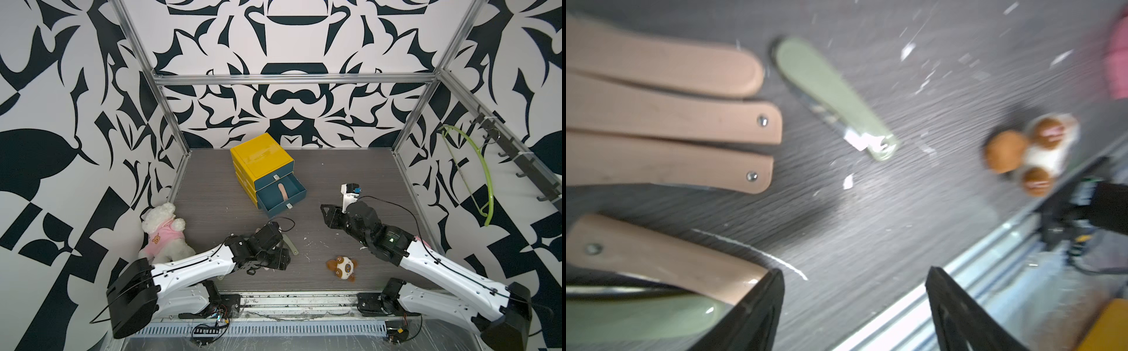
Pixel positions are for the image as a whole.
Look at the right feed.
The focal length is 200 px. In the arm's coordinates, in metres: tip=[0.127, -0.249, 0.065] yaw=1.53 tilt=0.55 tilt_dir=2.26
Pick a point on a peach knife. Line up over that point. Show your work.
Peach knife: pixel (657, 257)
Going straight down, the gripper lands at: (821, 234)
Offset right in the picture ≈ -0.090 m
Offset up in the picture ≈ 0.005 m, ignoring height (the point only appears below the landing spot because of the viewpoint)
Picture right, in the arm's axes = (cos(yaw), sin(yaw)) = (cos(1.53), sin(1.53)) = (0.041, 0.999)
Picture up, in the arm's axes = (-sin(yaw), cos(yaw)) = (-0.999, 0.041)
Move = offset right * picture right + offset up * picture up = -0.090 * (0.041, 0.999) + 0.005 * (-0.999, 0.041) = (-0.009, -0.090) m
Target = tip + move = (0.127, -0.249) + (-0.009, -0.090) = (0.118, -0.339) m
Length of the move = sqrt((-0.009)^2 + (-0.090)^2) = 0.090 m
Lined up to begin with (within 0.02 m)? 0.090 >= 0.02, so no
